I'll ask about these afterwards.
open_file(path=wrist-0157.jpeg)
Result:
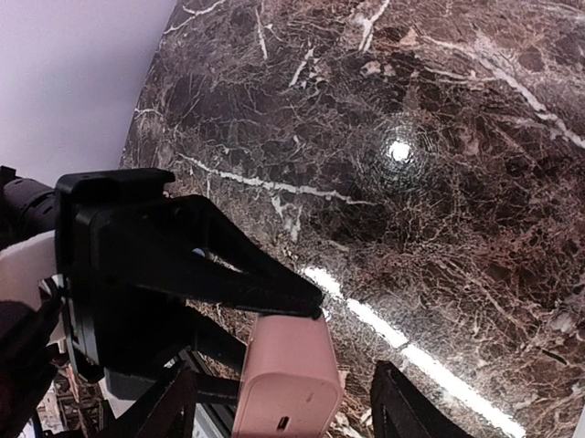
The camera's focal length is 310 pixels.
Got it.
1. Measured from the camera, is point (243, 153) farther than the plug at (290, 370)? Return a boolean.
True
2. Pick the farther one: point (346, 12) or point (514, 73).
Point (346, 12)
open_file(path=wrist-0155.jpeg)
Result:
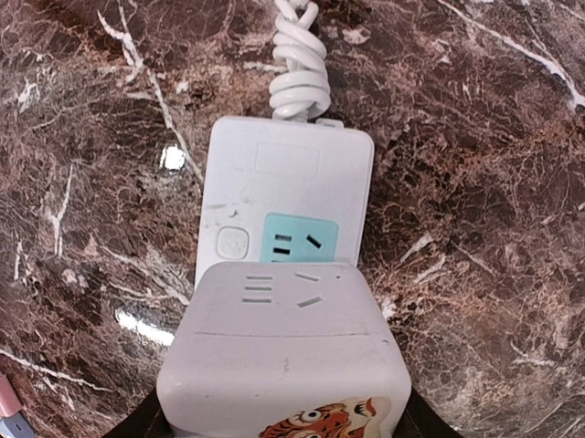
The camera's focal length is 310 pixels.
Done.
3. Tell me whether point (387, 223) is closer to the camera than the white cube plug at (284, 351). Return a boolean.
False
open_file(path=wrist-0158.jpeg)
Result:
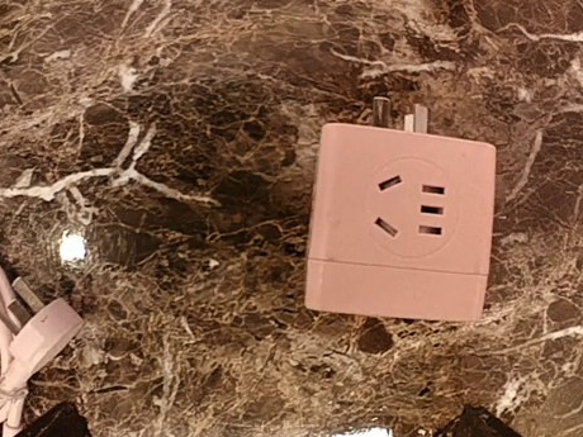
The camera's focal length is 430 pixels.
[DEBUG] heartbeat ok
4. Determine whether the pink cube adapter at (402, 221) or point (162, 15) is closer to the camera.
The pink cube adapter at (402, 221)
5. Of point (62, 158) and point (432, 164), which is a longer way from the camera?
Point (62, 158)
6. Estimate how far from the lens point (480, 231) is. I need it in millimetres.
Roughly 130 millimetres
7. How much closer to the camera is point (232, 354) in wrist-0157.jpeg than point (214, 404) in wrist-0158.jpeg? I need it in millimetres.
44 millimetres
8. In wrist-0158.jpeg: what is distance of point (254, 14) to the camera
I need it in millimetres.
Roughly 197 millimetres
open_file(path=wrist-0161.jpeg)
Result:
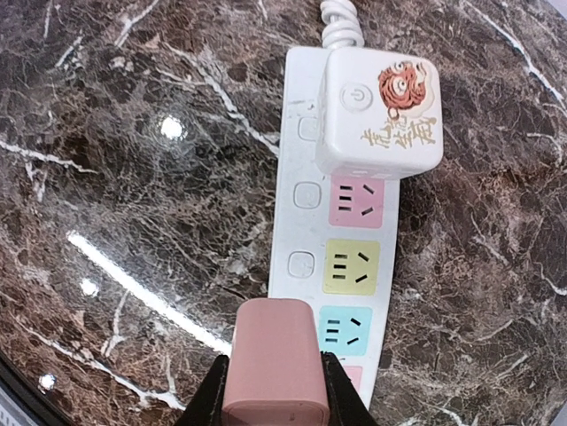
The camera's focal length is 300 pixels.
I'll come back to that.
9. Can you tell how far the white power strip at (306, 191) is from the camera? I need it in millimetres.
Roughly 181 millimetres
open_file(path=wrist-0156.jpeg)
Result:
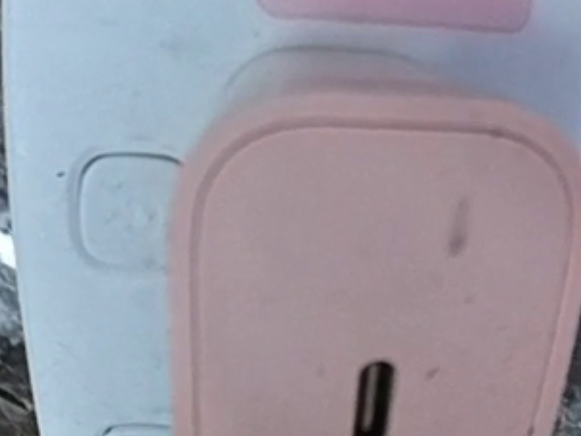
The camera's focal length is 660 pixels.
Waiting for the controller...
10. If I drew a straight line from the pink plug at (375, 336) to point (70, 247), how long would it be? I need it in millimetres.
Roughly 54 millimetres
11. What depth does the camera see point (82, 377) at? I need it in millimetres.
Roughly 94 millimetres
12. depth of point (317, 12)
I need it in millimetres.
Roughly 75 millimetres
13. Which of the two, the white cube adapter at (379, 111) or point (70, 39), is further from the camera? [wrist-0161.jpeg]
Point (70, 39)
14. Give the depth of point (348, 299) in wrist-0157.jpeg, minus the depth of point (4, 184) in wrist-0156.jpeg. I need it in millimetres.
94 millimetres
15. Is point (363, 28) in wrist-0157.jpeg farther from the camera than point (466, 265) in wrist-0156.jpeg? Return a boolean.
True
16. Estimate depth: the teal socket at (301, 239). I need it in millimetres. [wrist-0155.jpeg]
Roughly 144 millimetres
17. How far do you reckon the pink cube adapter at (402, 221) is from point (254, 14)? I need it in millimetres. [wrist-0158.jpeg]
Roughly 131 millimetres
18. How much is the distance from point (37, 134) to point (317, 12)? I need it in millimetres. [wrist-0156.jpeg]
Roughly 39 millimetres
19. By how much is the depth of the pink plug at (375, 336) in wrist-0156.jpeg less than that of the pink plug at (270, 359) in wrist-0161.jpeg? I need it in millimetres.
26 millimetres
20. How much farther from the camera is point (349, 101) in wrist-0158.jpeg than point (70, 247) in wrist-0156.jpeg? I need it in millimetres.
106 millimetres
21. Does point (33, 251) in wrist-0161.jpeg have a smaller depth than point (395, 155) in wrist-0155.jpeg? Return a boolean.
False
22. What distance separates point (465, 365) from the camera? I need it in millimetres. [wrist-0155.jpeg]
Roughly 170 millimetres
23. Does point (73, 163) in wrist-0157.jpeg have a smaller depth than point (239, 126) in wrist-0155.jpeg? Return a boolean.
False
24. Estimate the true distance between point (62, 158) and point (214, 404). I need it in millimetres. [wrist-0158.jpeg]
Roughly 140 millimetres
